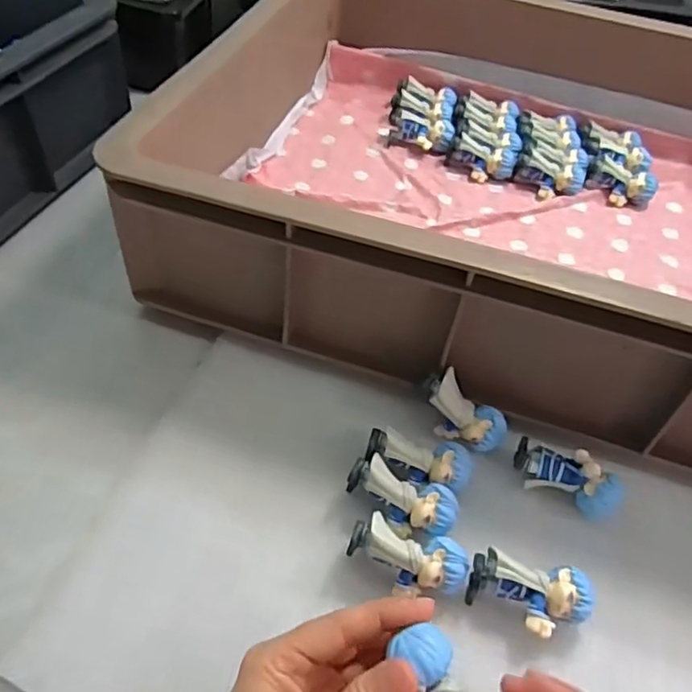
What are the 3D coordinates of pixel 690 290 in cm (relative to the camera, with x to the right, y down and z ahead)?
(27.8, -4.5, 49.2)

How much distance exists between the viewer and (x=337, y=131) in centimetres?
59.7

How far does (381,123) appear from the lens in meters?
0.61

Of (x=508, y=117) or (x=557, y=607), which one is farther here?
(x=508, y=117)

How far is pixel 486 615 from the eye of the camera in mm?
327

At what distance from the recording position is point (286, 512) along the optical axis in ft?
1.17

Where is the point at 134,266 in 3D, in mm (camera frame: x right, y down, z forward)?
(-144, -54, 416)

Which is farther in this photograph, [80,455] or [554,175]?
[554,175]

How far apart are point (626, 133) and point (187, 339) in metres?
0.47

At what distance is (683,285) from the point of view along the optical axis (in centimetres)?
49.7

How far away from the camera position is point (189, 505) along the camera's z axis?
35.8 cm

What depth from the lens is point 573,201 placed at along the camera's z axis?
1.822 ft

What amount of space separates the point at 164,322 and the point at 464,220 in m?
0.26

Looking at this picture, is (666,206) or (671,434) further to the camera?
(666,206)

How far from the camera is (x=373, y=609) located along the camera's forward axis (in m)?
0.27

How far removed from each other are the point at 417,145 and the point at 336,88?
0.13 meters

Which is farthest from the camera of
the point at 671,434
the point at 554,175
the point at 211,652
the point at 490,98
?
the point at 490,98

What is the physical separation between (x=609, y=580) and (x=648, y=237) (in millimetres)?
324

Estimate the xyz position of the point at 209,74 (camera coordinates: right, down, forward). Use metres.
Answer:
(-0.092, -0.184, 0.413)

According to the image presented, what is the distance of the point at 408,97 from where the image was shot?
1.962 ft

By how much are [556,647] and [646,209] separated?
0.41m

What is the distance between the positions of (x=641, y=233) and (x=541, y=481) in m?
0.29

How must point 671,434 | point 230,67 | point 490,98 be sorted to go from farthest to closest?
1. point 490,98
2. point 230,67
3. point 671,434
